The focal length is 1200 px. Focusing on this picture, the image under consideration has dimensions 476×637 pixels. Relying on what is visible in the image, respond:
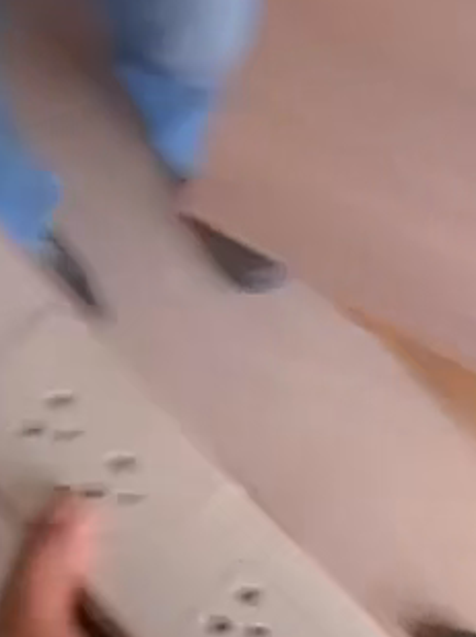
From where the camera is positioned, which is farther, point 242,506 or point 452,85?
point 452,85

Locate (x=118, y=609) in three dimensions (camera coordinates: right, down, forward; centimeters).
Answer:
(-4.8, 11.5, 46.7)

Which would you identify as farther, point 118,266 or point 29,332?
point 118,266

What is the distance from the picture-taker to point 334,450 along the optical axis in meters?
1.45

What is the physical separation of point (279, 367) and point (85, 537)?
975 mm

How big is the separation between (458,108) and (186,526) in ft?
0.90

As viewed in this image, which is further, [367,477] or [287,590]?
[367,477]

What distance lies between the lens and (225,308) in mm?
1420

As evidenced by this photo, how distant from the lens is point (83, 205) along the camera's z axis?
4.655ft

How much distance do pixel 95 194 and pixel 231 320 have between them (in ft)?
0.69

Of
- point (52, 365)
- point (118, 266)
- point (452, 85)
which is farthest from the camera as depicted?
point (118, 266)

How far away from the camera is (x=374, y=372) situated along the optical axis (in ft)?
4.70

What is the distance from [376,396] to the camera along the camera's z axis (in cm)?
144.0

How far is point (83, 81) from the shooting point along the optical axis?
1348mm

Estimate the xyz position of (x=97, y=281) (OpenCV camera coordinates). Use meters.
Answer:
(-0.168, -0.042, 1.468)

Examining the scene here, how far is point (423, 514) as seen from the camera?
56.40 inches

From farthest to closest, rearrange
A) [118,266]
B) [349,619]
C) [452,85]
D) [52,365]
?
[118,266] > [452,85] > [52,365] > [349,619]

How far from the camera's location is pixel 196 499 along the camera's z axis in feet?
1.58

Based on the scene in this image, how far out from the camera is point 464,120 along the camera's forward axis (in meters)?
0.63

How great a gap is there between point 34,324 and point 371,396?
0.95 m

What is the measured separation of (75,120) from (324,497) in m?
0.53

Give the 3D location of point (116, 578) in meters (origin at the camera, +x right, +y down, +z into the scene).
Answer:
(-0.049, 0.103, 0.471)

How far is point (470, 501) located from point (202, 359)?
36.4cm
